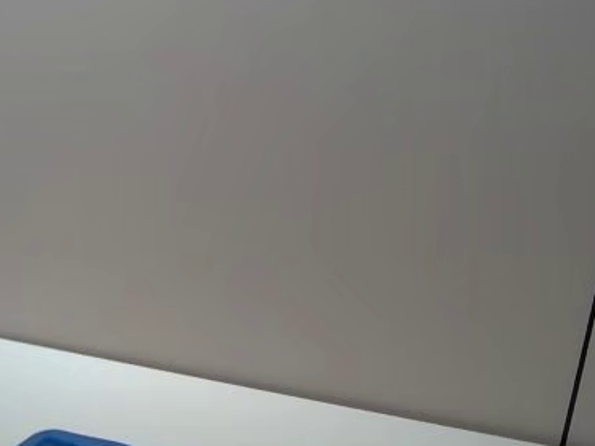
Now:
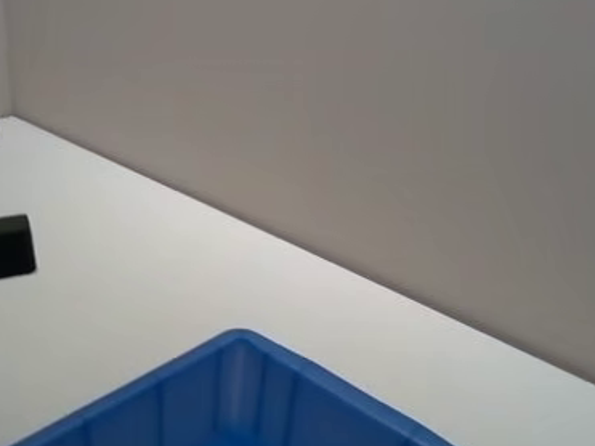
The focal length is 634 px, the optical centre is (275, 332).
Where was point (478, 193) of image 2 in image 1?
[237, 277]
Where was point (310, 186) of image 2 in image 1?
[99, 302]
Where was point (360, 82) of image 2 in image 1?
[119, 206]
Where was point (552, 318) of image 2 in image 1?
[323, 364]
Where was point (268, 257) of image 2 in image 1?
[73, 372]
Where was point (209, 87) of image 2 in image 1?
out of view
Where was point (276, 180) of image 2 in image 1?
[67, 303]
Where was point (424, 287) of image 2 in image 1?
[217, 366]
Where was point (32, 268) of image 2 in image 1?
out of view
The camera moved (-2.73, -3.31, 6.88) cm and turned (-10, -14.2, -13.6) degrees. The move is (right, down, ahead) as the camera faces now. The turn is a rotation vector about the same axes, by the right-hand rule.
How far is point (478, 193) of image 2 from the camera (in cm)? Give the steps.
Same point in image 1: (237, 277)
Lens distortion: small
Without the rotation = (237, 277) rotated by (10, 14.2, 13.6) degrees = (424, 172)
Disparity in x = 424 - 478 = -54 px
Pixels from centre = 424 - 275 = 149 px
Depth = (focal length × move right - pixels from centre × move ahead) / disparity = (634 × (-2.73) - 149 × 6.88) / (-54) = (-1730.82 - 1025.12) / (-54) = -2755.94 / (-54) = 51.0 cm
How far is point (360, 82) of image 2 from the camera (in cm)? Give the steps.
Same point in image 1: (119, 206)
Lens distortion: small
Without the rotation = (119, 206) rotated by (10, 14.2, 13.6) degrees = (322, 75)
Disparity in x = 322 - 360 = -38 px
Pixels from centre = 322 - 275 = 47 px
Depth = (focal length × move right - pixels from centre × move ahead) / disparity = (634 × (-2.73) - 47 × 6.88) / (-38) = (-1730.82 - 323.36) / (-38) = -2054.18 / (-38) = 54.1 cm
